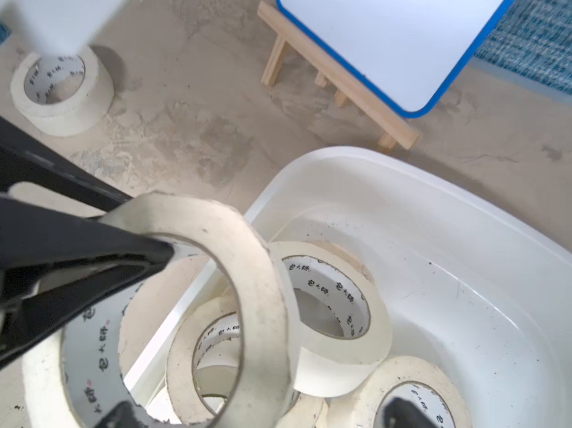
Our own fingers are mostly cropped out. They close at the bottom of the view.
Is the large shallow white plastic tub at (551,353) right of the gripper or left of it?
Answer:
right
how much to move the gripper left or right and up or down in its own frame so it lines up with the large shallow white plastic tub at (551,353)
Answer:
Shift 0.269 meters right and 0.130 meters down.
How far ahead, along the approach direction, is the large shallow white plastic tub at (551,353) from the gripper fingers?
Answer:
Looks like 0.159 meters.
